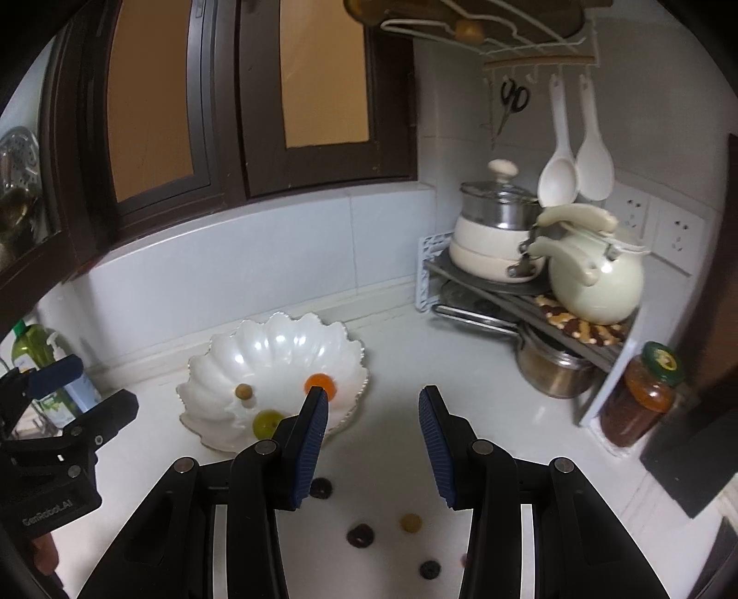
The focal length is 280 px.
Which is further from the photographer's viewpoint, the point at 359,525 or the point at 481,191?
the point at 481,191

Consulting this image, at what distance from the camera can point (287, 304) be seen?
522mm

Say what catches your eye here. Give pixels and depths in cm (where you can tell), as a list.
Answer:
- cream kettle (595, 276): 23.6 cm
- jar (641, 396)
- steel pot (553, 368): 35.4 cm
- bowl (276, 349): 47.4 cm
- corner rack (530, 295): 38.7 cm

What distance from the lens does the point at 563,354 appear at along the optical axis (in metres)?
0.329

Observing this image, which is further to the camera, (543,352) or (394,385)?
(394,385)

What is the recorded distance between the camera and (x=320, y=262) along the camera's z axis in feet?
1.672

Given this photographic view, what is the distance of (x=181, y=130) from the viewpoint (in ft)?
1.239

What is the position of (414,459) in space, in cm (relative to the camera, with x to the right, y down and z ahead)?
(5.1, 17.9, 32.4)

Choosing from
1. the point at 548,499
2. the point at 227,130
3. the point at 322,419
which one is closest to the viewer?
the point at 548,499

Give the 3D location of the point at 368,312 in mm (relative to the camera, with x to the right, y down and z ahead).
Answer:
(-10, -10, 594)

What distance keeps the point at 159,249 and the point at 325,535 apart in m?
0.477

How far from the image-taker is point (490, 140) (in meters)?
0.430

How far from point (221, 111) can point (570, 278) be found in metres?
0.607

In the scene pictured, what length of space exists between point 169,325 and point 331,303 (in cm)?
32.4

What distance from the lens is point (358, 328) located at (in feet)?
1.846

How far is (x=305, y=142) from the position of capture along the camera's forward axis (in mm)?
448

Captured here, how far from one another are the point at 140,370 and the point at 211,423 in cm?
25.5

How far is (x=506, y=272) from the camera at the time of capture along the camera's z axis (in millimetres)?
398
